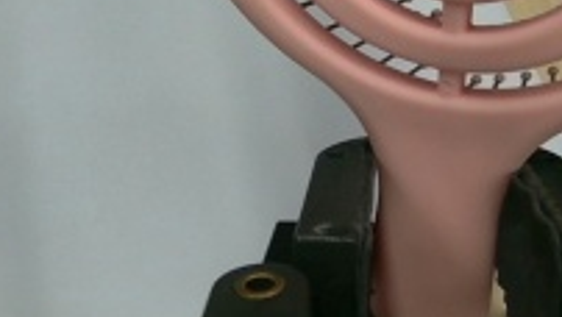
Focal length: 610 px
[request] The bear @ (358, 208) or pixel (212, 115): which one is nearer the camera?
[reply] not in the image
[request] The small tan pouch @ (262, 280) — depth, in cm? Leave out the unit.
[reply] no small tan pouch visible
[request] Camera distance of pixel (268, 148), in cm? Leave out the unit.
[reply] 32.6
[request] How distant is pixel (388, 232) from pixel (196, 65), in cm? Leave out the unit.
[reply] 26.0
[request] From the camera's point of view, is the brush handle @ (432, 268) more than 14 cm away? Reply YES or NO.
[reply] NO
